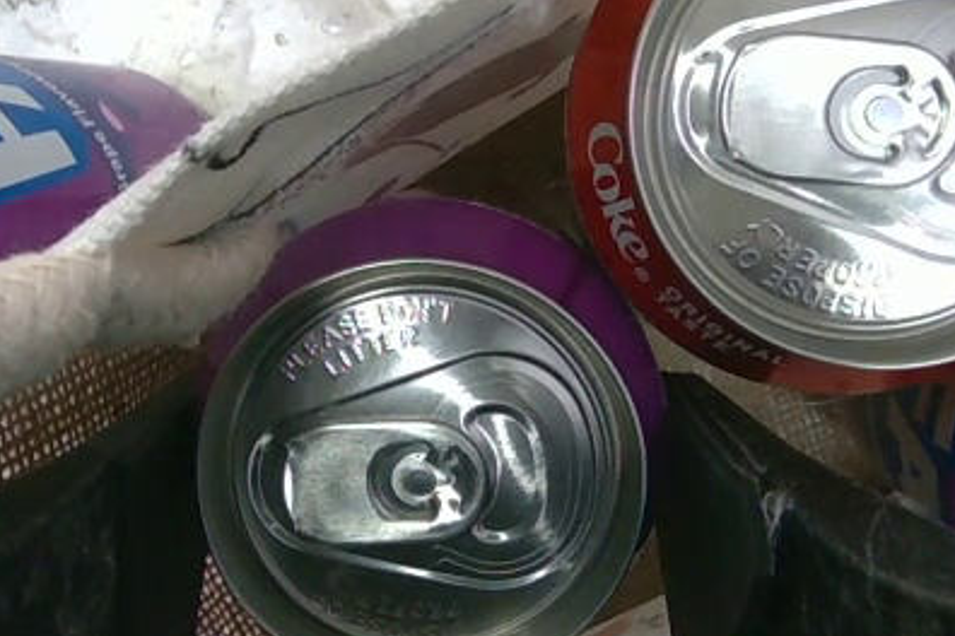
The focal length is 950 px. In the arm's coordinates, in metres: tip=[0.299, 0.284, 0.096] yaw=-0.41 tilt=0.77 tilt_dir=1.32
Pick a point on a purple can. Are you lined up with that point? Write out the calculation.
Purple can: at (416, 473)
Where the gripper would land, going straight down: (438, 388)
Offset right in the image ~ 0.004 m
Offset up in the image ~ -0.001 m
Image right, in the arm's axes = (cos(yaw), sin(yaw)) = (cos(-0.41), sin(-0.41)) = (0.917, -0.399)
Image up, in the arm's axes = (-sin(yaw), cos(yaw)) = (0.399, 0.917)
Move = offset right * image right + offset up * image up = 0.004 * (0.917, -0.399) + (-0.001) * (0.399, 0.917) = (0.003, -0.003) m
New position = tip + move = (0.299, 0.284) + (0.003, -0.003) = (0.302, 0.281) m
Distance to move = sqrt(0.003**2 + (-0.003)**2) = 0.004 m
Lined up (within 0.02 m)? 0.004 < 0.02, so yes
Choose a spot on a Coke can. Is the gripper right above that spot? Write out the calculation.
Coke can: at (886, 97)
Where the gripper would land, going straight down: (438, 388)
Offset right in the image ~ 0.055 m
Offset up in the image ~ 0.042 m
Image right, in the arm's axes = (cos(yaw), sin(yaw)) = (cos(-0.41), sin(-0.41)) = (0.917, -0.399)
Image up, in the arm's axes = (-sin(yaw), cos(yaw)) = (0.399, 0.917)
Move = offset right * image right + offset up * image up = 0.055 * (0.917, -0.399) + 0.042 * (0.399, 0.917) = (0.067, 0.017) m
New position = tip + move = (0.299, 0.284) + (0.067, 0.017) = (0.366, 0.301) m
Distance to move = sqrt(0.067**2 + 0.017**2) = 0.069 m
Lined up (within 0.02 m)? 0.069 >= 0.02, so no
